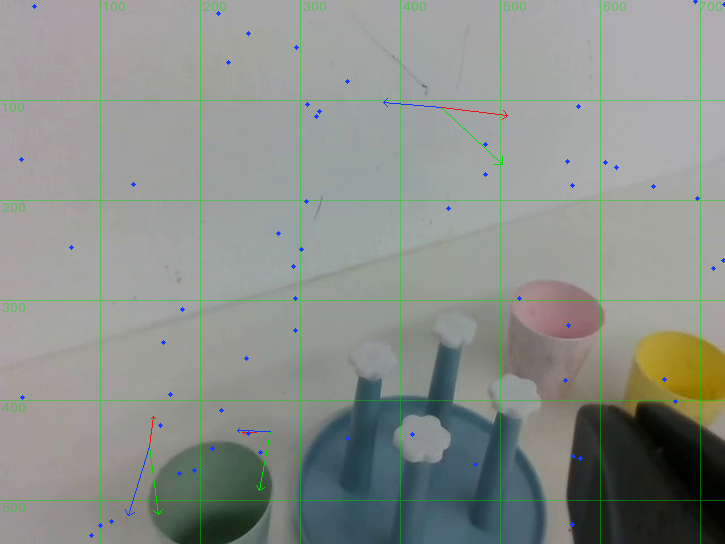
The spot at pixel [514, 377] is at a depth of 44.8 centimetres.
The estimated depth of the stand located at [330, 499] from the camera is 53.6 centimetres.
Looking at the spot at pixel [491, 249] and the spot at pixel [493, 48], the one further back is the spot at pixel [491, 249].
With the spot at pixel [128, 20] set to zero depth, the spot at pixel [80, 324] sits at 15.3 centimetres.
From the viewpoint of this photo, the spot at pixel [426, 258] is 79.2 centimetres away.
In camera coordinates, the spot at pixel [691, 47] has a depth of 80.4 centimetres.
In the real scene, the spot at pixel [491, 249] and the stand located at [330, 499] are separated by 38.7 centimetres, point to point.
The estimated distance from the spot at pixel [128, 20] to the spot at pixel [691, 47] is 63.6 centimetres.
